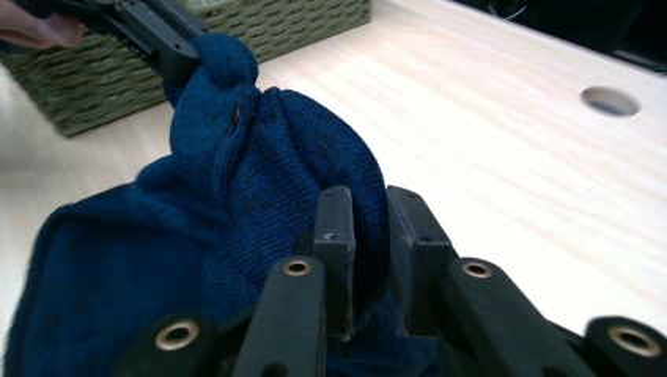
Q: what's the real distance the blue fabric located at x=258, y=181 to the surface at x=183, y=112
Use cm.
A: Straight line: 5.8 cm.
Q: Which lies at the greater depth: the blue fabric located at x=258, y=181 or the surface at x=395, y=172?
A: The surface at x=395, y=172 is farther.
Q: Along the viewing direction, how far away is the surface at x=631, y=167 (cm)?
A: 27.3 cm.
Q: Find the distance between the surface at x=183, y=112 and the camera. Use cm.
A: Approximately 13.7 cm.
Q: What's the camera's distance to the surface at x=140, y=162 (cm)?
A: I'd estimate 29.6 cm.
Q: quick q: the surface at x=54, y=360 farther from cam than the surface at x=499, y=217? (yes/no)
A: No
